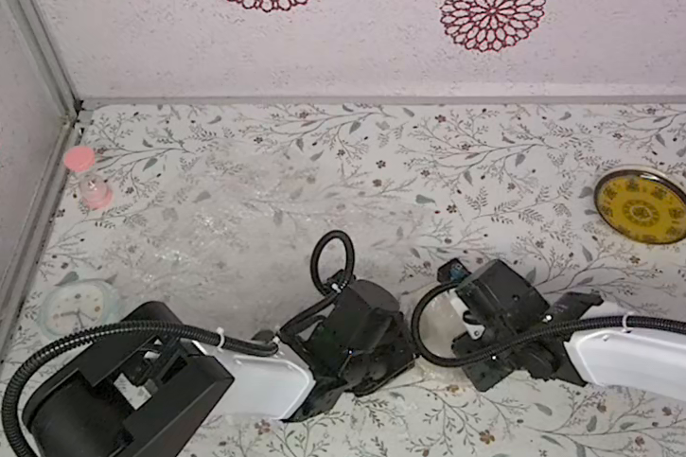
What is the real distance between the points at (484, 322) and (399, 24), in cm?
59.0
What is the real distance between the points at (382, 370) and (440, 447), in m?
0.134
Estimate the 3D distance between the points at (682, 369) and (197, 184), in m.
0.789
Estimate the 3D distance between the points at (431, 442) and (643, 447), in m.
0.260
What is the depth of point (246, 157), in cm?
116.2
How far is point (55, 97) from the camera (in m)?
1.229
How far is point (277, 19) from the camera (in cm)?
115.6
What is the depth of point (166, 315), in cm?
53.5
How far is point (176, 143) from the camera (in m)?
1.184
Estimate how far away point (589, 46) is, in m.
1.205
